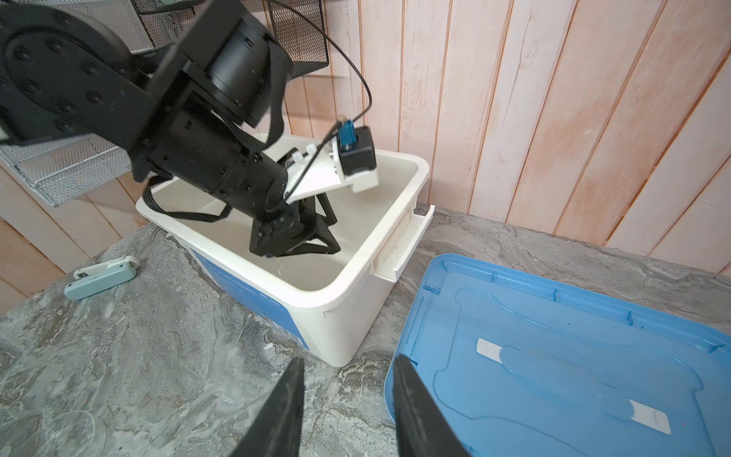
Which of the gripper's sides, left or right, faces the blue lid at (554, 368) from the wrist camera's view? -> right
Hand placement for shoving the blue lid at (554, 368) away from the gripper: left or right side of it, from the camera's view? -> left
